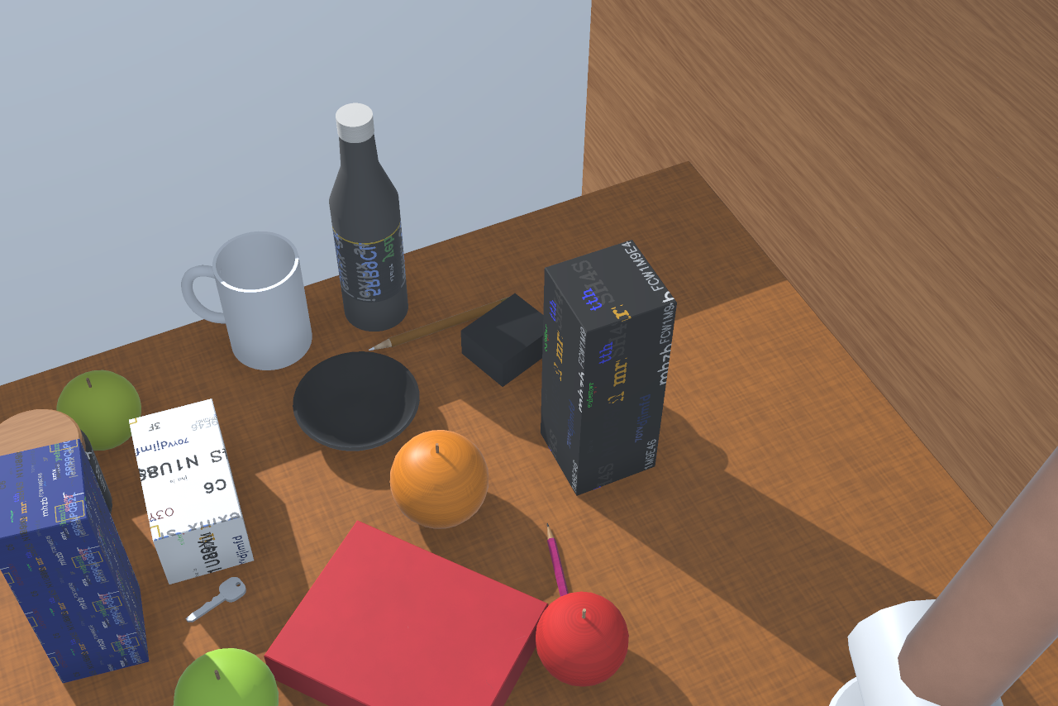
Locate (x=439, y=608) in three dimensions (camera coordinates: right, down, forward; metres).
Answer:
(-0.068, 0.193, 1.021)

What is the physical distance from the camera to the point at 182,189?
1.46 m

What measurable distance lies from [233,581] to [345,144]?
0.36 metres

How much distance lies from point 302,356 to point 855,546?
513 mm

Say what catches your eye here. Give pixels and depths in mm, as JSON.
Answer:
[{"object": "bowl", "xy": [356, 401], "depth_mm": 1191}, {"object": "block", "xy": [505, 340], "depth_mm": 1202}]

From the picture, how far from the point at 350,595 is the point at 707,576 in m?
0.28

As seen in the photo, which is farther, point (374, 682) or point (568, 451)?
point (568, 451)

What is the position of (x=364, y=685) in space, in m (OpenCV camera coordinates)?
(-0.120, 0.241, 0.980)

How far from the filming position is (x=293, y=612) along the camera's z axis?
101.8 cm

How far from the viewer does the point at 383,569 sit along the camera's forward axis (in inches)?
41.08

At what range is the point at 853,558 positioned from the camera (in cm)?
109.5

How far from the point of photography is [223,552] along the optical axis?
3.497 feet

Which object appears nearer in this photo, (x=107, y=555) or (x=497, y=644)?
(x=107, y=555)

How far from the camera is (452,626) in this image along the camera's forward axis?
39.84 inches

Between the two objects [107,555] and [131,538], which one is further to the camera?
[131,538]

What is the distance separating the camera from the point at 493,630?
1010 millimetres

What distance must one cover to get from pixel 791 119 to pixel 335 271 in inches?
58.33

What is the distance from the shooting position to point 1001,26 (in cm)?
305.8
